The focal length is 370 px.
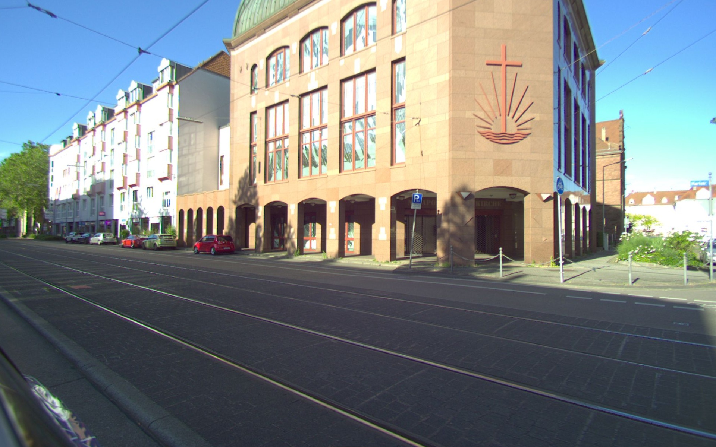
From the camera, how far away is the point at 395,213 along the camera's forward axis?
64.9 feet

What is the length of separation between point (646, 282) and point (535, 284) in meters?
4.43

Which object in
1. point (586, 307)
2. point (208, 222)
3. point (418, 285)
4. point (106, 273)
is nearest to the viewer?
point (586, 307)

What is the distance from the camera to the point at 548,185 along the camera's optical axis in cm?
1726

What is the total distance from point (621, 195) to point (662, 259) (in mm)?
56707

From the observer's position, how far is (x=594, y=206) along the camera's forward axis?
32220 mm

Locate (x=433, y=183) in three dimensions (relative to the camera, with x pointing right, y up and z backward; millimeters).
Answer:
(3868, 1773, -17674)

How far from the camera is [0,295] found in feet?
39.7

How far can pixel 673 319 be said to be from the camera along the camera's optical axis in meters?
8.00

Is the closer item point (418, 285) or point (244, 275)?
point (418, 285)

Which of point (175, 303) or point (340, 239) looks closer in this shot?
point (175, 303)

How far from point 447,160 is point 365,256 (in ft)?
30.3

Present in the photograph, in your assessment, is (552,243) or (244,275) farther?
(244,275)

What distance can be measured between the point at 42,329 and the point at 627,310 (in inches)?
509

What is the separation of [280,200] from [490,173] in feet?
45.9

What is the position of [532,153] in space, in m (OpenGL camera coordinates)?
(8.38, 3.12, -17.29)

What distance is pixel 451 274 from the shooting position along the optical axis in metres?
16.8

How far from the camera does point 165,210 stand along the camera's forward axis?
38587 mm

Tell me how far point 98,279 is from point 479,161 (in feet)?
58.3

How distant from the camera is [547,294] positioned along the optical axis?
12115 millimetres

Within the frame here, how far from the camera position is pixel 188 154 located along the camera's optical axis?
122 feet

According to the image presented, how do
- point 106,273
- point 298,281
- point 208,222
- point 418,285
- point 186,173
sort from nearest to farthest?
point 418,285, point 298,281, point 106,273, point 208,222, point 186,173

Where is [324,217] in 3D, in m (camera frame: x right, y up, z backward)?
(-2.01, 0.33, -26.83)
